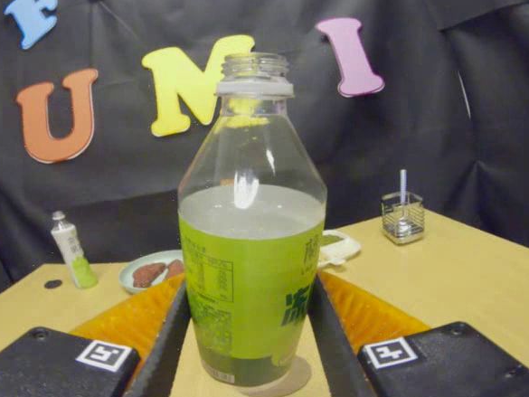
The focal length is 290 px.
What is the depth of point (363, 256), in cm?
52.4
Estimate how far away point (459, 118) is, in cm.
80.1
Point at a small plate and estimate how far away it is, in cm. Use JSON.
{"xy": [167, 255], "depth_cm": 68.8}
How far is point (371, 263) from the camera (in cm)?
48.5
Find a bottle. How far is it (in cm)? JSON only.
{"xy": [252, 189], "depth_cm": 10.1}
